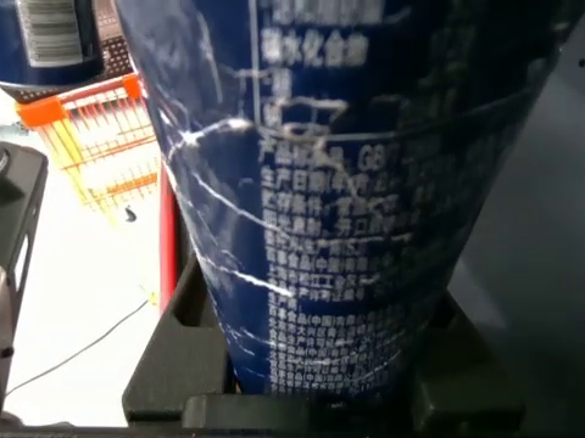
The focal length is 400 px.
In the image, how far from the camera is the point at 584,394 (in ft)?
0.556

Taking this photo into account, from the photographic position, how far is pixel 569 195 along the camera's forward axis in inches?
9.53

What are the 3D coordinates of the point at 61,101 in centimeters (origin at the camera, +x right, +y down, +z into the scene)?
(-40.1, -20.5, 67.3)

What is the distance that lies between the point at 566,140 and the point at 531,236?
9.5cm

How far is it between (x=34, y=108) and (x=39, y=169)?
0.244 m

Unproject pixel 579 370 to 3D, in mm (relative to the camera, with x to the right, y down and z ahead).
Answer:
(121, 64, 176)

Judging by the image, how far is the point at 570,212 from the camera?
0.763 ft

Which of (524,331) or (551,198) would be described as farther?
(551,198)

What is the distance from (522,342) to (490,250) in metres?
0.053

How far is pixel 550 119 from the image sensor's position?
29.1 cm

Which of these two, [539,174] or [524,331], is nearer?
[524,331]

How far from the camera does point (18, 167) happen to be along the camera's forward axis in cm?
46.8

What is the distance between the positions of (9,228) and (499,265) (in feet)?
1.498

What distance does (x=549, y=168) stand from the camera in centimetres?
25.9

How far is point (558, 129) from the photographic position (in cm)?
28.2

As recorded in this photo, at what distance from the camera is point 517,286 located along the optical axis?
0.205 metres
